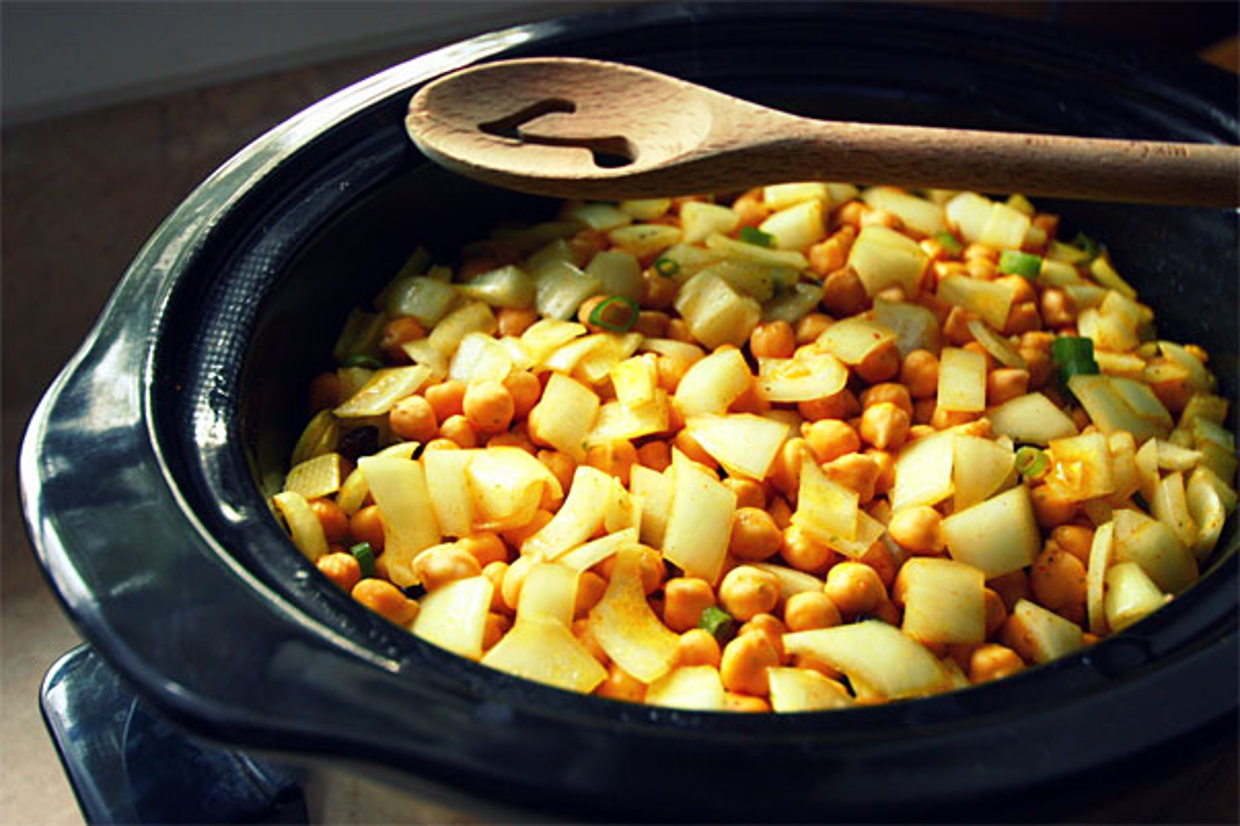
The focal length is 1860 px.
Measured in 3D, the distance from the spot at (29, 68) to the spoon head at (558, 124) is 194 mm.
Measured in 3D, the distance from the spot at (105, 237) to the spot at (965, 70) is 283 mm.
The camera's distance to the spoon head comes out to 478 mm.
In camera coordinates, the spot at (965, 70) has a depth of 518 mm.
The nearer to the camera, of the spot at (190, 360) and the spot at (105, 237), is the spot at (190, 360).
The distance between the lens and the spot at (29, 68) is 572 mm.
